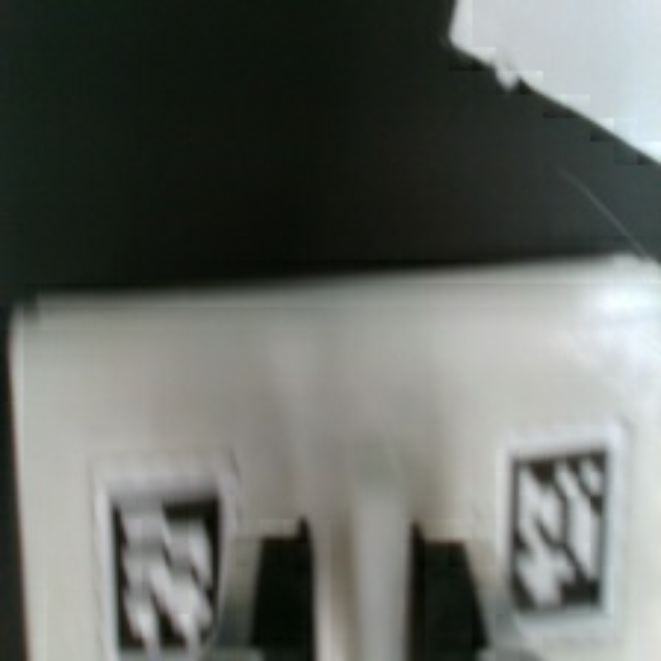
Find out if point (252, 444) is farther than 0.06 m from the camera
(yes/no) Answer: yes
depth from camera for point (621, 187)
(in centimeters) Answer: 11.2 cm
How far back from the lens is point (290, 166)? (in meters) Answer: 0.108 m
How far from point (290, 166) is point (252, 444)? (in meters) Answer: 0.038 m
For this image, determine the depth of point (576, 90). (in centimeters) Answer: 11.0 cm
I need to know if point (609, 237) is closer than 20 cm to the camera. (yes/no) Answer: yes
